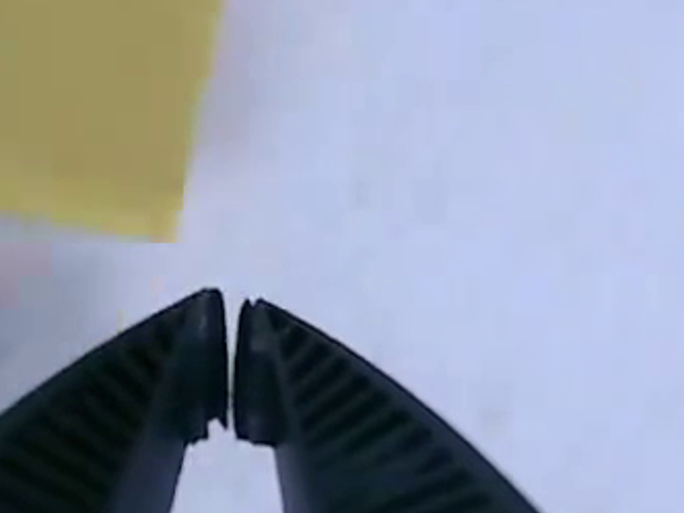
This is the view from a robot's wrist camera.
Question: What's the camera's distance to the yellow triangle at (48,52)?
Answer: 0.152 m

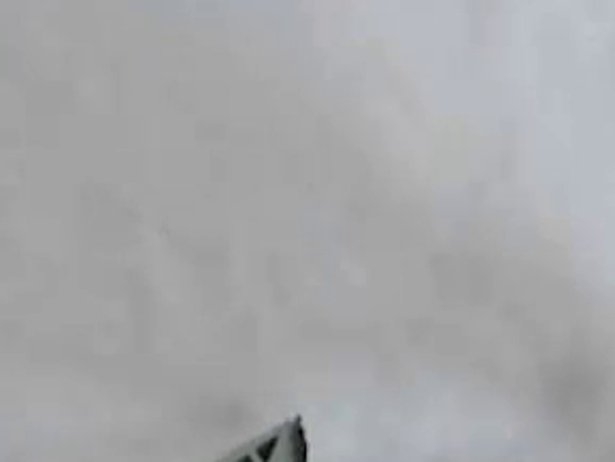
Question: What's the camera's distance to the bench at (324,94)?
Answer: 0.122 m

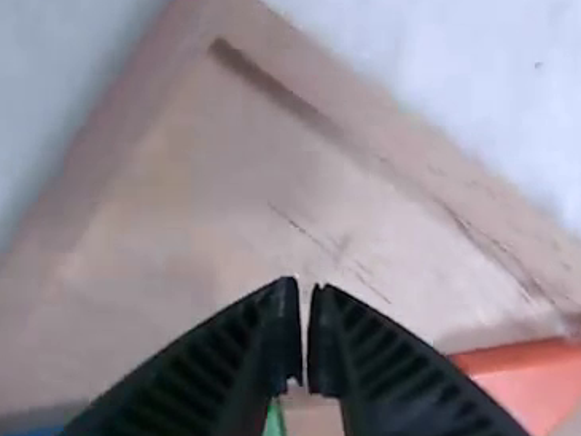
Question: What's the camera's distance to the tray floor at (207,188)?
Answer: 0.134 m

